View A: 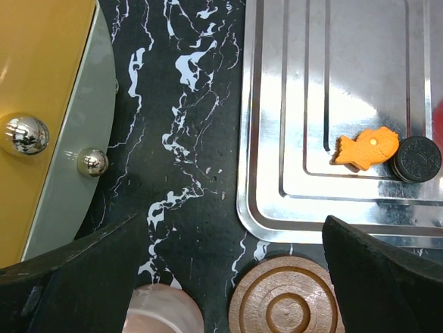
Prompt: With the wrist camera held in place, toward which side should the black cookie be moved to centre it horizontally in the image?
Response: left

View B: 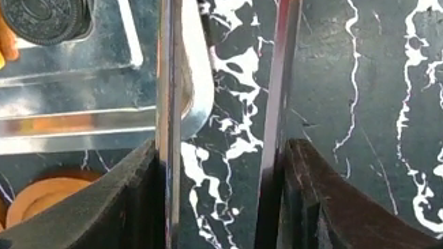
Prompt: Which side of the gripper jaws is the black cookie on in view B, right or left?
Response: left

